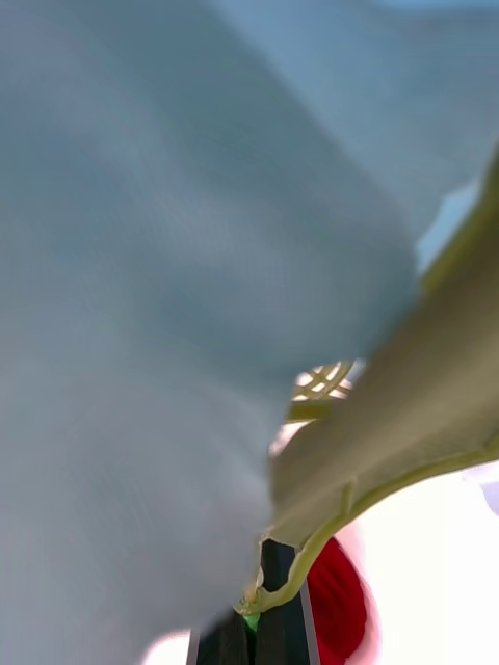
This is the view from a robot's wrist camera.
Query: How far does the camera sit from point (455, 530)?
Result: Close to 21.3 cm.
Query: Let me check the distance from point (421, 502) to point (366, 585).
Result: They're about 6.1 cm apart.
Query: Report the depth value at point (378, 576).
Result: Maybe 23.3 cm.
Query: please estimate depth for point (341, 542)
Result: 23.3 cm from the camera.
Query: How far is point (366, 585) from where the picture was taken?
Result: I'd say 23.2 cm.
